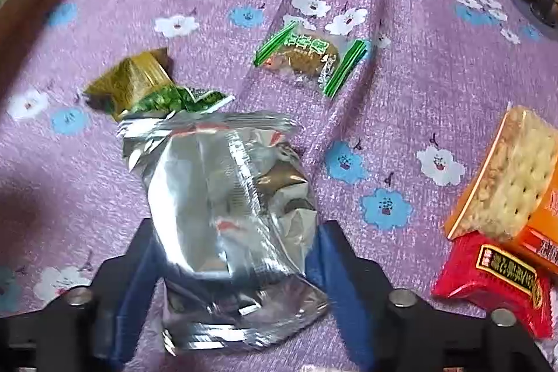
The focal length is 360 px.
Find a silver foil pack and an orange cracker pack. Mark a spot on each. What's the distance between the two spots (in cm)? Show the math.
Silver foil pack: pixel (231, 203), depth ≈ 11.7 cm
Orange cracker pack: pixel (540, 195), depth ≈ 11.3 cm
Offset across the image ≈ 13.4 cm
Depth offset = 11.7 − 11.3 = 0.4 cm
Straight-line distance = √(offset across the image² + depth offset²) = √(13.4² + 0.4²) = 13.4 cm
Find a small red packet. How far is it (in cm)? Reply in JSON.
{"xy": [481, 274], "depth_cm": 10.9}
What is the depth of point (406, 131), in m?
0.170
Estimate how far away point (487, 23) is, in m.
0.232
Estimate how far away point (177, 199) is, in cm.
11.6
